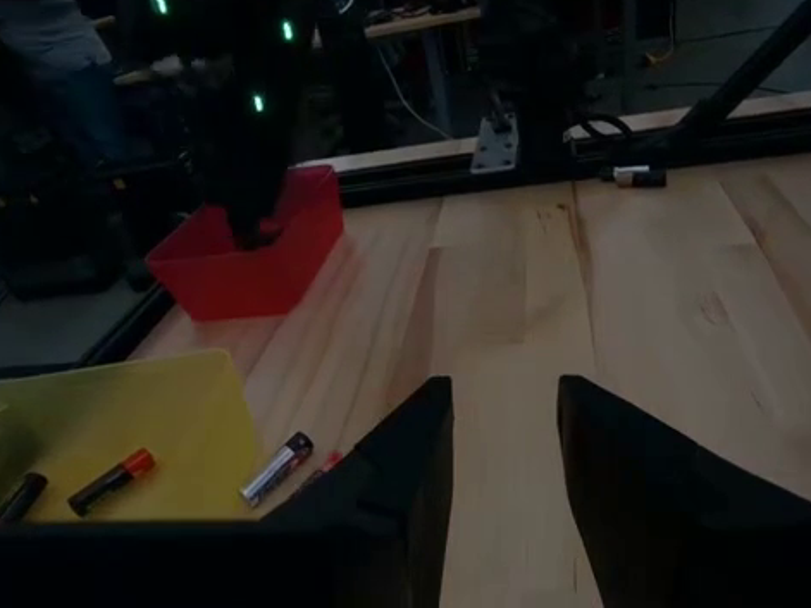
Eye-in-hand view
Seen from the wrist camera, the red bin at (x=224, y=281) is offset from the fingertips by 0.210 m to the left.
The alignment correction needed for the yellow bin at (x=57, y=426) in the tool frame is 0.277 m to the left and 0.147 m down.
The left/right gap between the gripper fingers and the dark AA battery at (x=136, y=464) measures 0.212 m to the left.
In the wrist camera image, pointing straight at the dark AA battery at (x=136, y=464) requires the gripper to move down.
For the fingertips to be even with the dark AA battery at (x=136, y=464), the arm must advance 0.195 m.
